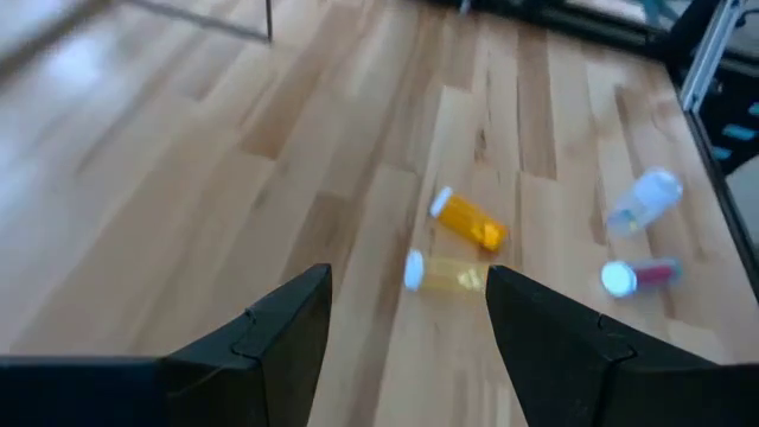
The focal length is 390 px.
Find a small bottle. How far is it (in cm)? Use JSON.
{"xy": [463, 217], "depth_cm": 32.0}
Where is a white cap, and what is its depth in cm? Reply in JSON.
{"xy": [618, 274], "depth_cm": 30.9}
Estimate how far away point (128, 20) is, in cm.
41.4
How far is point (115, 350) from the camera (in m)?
0.23
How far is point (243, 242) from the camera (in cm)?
28.9
